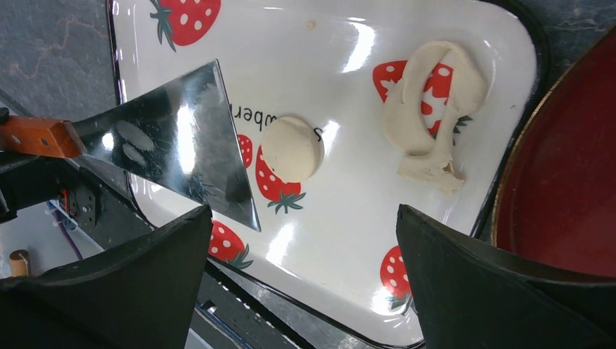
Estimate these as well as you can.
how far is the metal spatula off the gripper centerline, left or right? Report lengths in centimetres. 6.6 cm to the left, approximately.
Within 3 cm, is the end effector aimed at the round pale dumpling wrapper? Nope
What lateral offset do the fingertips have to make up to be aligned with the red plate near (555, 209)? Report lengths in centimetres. It's 14.9 cm to the right.
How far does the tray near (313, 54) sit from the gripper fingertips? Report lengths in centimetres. It's 12.7 cm.
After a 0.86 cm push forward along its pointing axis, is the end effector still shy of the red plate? Yep
